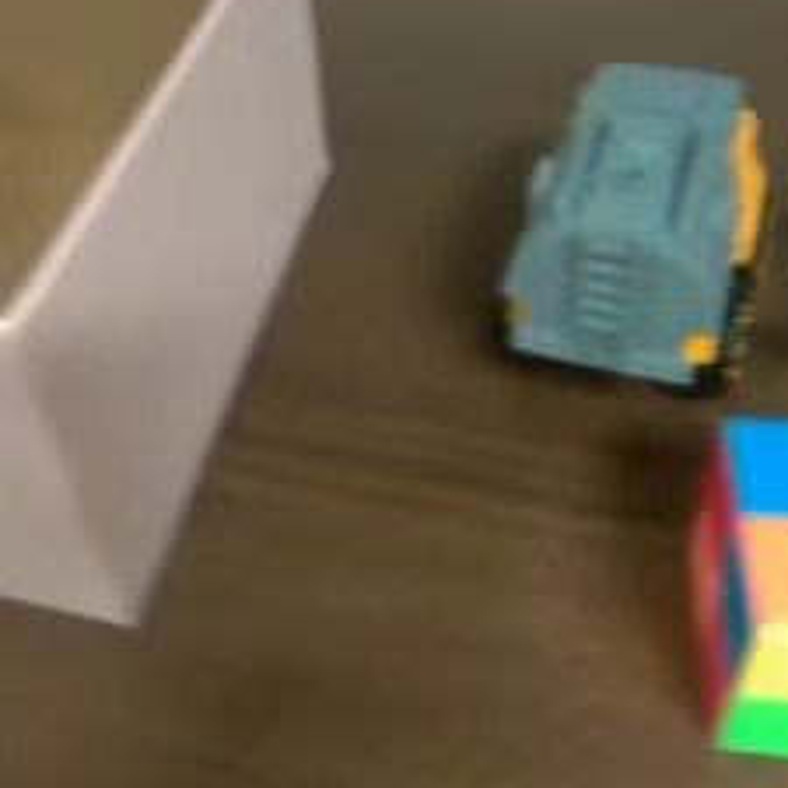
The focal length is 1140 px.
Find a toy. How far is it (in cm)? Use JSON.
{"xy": [646, 194], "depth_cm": 26.6}
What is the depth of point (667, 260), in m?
0.26
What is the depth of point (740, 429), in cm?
23.6
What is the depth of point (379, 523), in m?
0.29
